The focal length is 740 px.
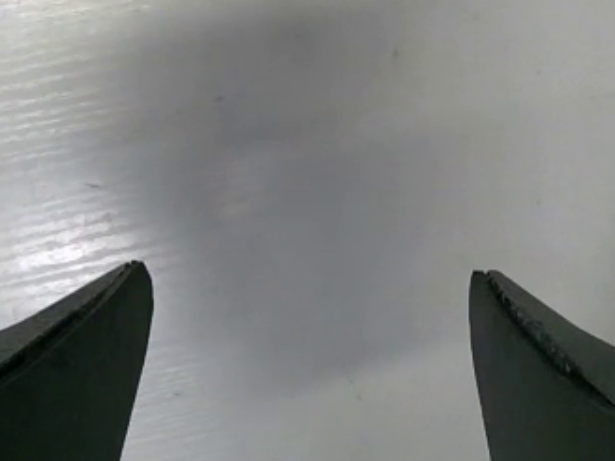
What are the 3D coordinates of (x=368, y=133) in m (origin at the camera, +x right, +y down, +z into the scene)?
(0.023, -0.036, 0.271)

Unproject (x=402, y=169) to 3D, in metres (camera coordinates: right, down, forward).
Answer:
(0.036, -0.023, 0.278)

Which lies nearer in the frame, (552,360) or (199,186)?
(552,360)

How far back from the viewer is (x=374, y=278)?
28.9cm

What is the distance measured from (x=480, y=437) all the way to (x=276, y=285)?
0.389 ft

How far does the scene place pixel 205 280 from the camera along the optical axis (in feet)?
0.902

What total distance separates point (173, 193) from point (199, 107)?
3.2 centimetres

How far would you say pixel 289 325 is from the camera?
0.942ft

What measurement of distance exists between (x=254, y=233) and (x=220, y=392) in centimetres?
6.5

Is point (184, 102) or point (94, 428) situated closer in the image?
point (94, 428)

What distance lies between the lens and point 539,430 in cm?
10.1

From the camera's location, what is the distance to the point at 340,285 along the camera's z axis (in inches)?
11.29

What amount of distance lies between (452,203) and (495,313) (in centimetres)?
16.3

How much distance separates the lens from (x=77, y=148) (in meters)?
0.252

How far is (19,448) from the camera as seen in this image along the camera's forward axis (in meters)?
0.094

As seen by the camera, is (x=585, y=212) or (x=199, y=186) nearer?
(x=199, y=186)

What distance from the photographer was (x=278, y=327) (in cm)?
28.7

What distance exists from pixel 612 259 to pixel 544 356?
234 millimetres

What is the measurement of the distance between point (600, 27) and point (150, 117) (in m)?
0.175

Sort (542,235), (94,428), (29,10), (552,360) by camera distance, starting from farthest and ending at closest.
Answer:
(542,235), (29,10), (94,428), (552,360)

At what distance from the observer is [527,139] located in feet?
0.936

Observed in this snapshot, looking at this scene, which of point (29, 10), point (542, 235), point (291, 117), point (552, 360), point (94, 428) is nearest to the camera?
point (552, 360)

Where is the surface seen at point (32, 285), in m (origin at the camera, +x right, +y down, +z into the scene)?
(-0.096, 0.019, 0.262)
